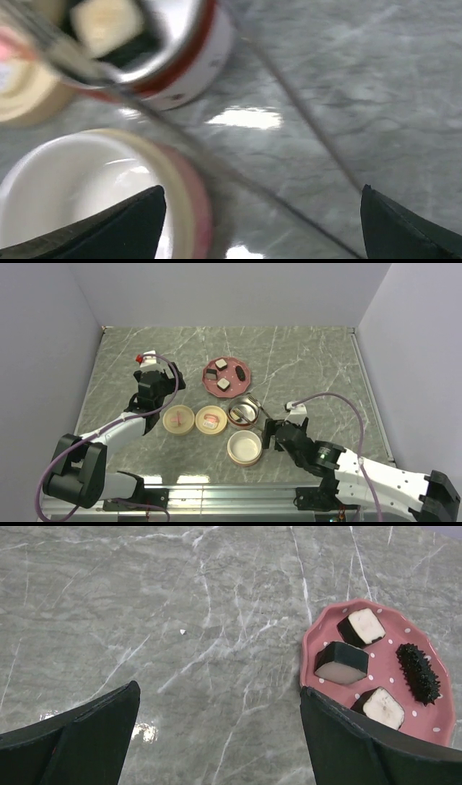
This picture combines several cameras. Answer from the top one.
finger-to-round metal lunch box located at (191, 49) gap	93 mm
